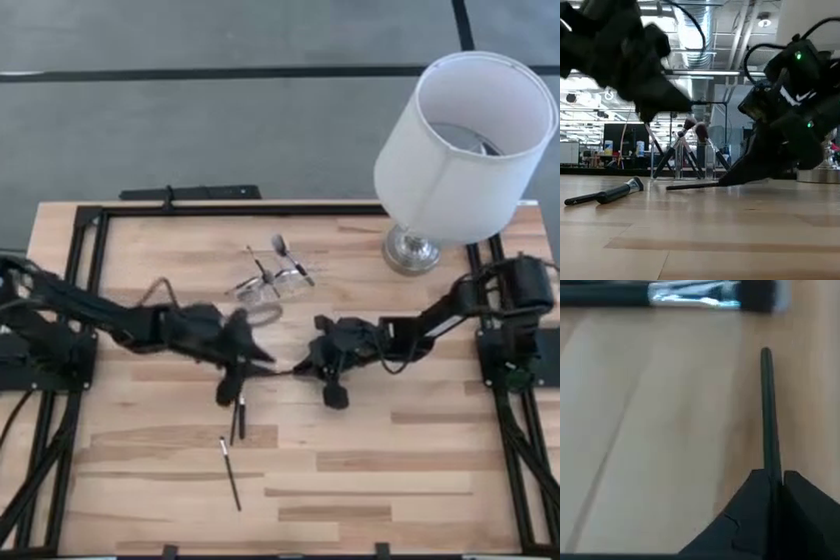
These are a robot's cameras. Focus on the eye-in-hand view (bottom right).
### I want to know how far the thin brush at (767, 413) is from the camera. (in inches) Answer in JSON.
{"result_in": 5.3}

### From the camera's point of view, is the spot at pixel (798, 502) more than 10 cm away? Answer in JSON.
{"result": false}

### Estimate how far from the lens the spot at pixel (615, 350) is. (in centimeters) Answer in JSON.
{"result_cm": 17.0}

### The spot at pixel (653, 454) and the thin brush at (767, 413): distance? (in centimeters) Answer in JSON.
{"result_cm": 4.7}

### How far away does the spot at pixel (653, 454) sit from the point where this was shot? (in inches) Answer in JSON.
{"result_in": 5.2}

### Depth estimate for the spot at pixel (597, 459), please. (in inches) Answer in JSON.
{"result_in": 5.3}

